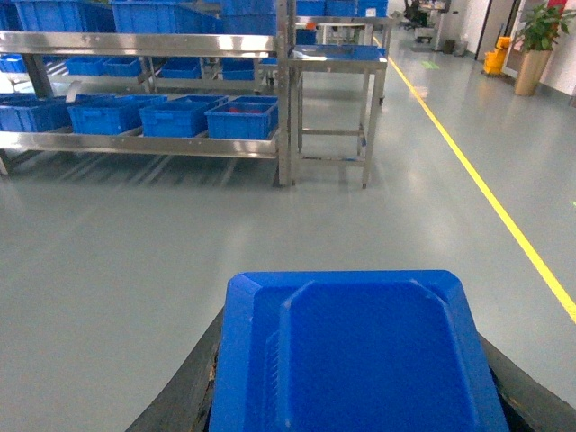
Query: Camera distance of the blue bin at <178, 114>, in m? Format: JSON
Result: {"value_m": 2.077}
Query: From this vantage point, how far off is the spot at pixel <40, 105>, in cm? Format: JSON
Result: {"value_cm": 218.5}
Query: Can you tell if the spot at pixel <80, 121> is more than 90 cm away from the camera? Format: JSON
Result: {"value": true}
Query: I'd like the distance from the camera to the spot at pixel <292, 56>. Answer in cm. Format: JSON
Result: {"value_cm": 206.0}
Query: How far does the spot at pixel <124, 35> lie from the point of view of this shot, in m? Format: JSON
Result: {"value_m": 1.811}
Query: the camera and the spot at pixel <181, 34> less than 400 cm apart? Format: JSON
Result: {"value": true}
